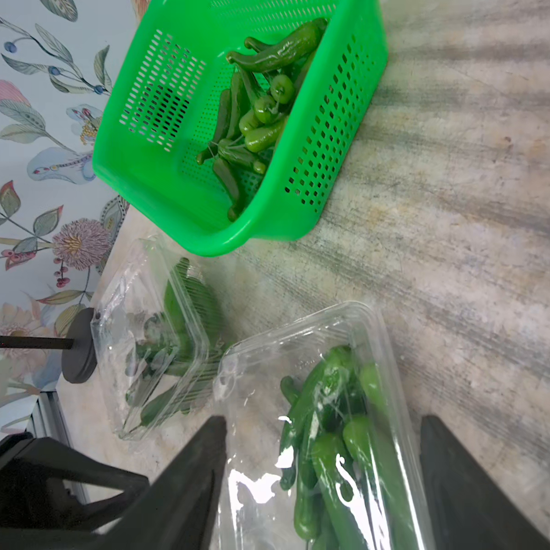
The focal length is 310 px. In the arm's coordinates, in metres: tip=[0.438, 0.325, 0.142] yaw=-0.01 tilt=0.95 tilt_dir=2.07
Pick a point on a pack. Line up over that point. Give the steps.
Pack: at (321, 452)
Where the gripper would land: (434, 407)
Offset right in the picture ≈ -0.053 m
Offset up in the picture ≈ -0.023 m
Picture right, in the arm's axes = (cos(yaw), sin(yaw)) = (cos(-0.01), sin(-0.01)) = (1.000, -0.010)
Picture up, in the arm's axes = (-sin(yaw), cos(yaw)) = (0.010, 1.000)
Move = offset right * picture right + offset up * picture up = -0.053 * (1.000, -0.010) + (-0.023) * (0.010, 1.000) = (-0.053, -0.022) m
Target = tip + move = (0.438, 0.325) + (-0.053, -0.022) = (0.385, 0.303) m
Length of the move = sqrt((-0.053)^2 + (-0.022)^2) = 0.057 m
Already lined up (within 0.02 m)? 0.057 >= 0.02, so no
